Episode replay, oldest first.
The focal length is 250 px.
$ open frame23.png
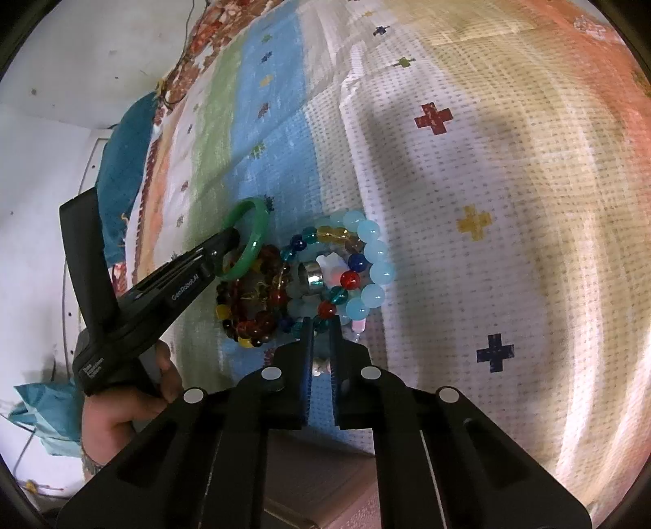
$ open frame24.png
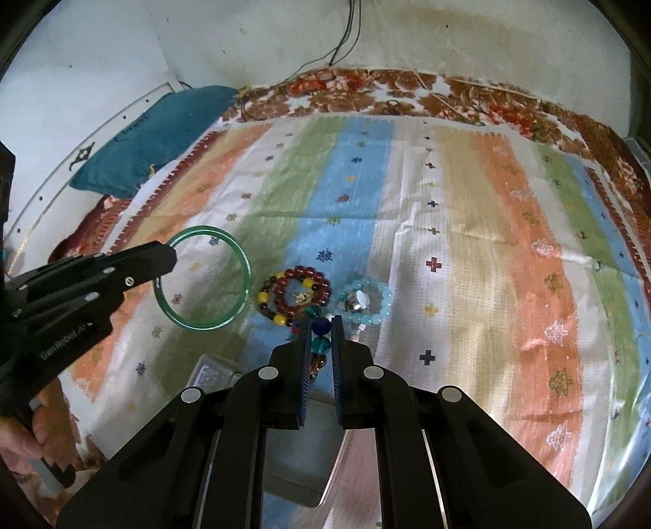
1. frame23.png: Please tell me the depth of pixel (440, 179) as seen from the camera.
10.5 cm.
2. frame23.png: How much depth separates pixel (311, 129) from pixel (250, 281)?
2.7 cm.
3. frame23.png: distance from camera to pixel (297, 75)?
18.7 cm.
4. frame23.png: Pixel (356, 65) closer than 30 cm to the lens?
Yes.
